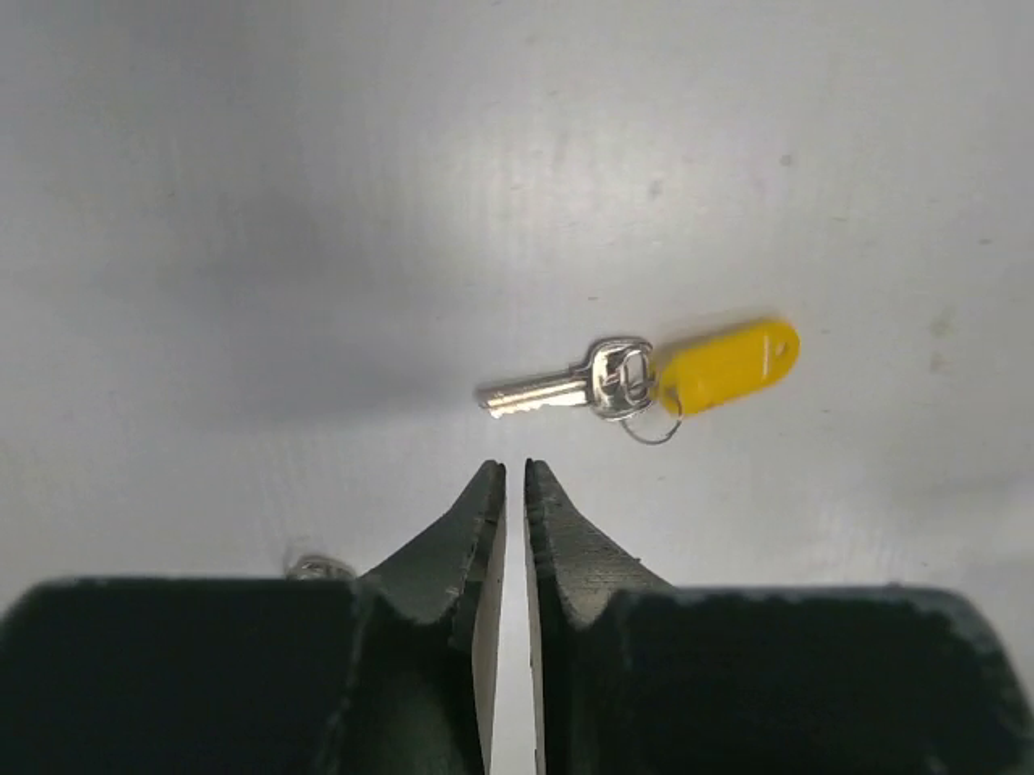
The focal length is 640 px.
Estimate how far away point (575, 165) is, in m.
0.166
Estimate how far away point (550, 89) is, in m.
0.158
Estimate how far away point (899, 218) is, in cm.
18.9
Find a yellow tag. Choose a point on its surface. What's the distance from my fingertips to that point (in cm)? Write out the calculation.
Where the fingertips would meet: at (518, 470), depth ~ 14.9 cm
Yellow tag: at (727, 367), depth ~ 18.9 cm
Forward = object depth - fingertip depth = 18.9 - 14.9 = 4.0 cm
Right of the fingertips ~ 6.3 cm
Down from the fingertips ~ -2.6 cm
Straight-line distance = sqrt(forward**2 + right**2 + down**2) = sqrt(4.0**2 + 6.3**2 + (-2.6)**2) = 7.9 cm
